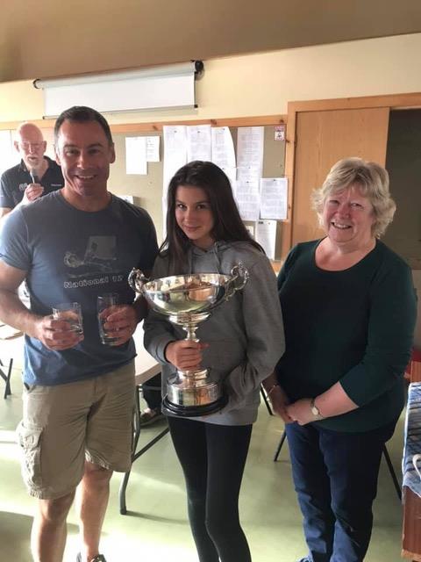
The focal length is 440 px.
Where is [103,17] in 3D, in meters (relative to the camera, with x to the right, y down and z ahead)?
(-0.92, -2.25, 3.77)

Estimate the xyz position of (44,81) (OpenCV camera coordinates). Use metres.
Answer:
(-1.48, -1.78, 3.94)

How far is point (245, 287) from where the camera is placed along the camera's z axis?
1224 millimetres

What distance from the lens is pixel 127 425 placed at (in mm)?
1589

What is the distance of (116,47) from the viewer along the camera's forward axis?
12.4 feet

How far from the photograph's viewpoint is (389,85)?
2848 mm

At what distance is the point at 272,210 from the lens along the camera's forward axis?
3.36 m

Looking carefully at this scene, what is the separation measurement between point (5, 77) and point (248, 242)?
4.07 meters

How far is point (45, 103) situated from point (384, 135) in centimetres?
293

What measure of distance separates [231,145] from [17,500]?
269 cm

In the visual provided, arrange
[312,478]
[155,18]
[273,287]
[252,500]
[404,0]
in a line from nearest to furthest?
1. [273,287]
2. [312,478]
3. [252,500]
4. [404,0]
5. [155,18]

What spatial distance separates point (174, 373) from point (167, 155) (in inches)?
106

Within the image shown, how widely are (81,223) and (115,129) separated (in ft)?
8.84

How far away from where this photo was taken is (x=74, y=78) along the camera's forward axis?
3.79m

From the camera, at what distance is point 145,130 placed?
3701 millimetres

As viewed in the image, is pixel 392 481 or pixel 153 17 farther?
pixel 153 17

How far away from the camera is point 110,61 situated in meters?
3.82

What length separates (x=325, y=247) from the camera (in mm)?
1398

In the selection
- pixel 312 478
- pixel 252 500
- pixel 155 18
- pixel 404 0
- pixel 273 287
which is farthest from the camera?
pixel 155 18

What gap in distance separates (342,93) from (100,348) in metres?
2.47

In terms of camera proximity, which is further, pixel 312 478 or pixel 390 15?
pixel 390 15

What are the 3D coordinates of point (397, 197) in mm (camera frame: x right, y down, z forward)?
(1703, -762, 4012)

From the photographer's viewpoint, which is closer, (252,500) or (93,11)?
(252,500)
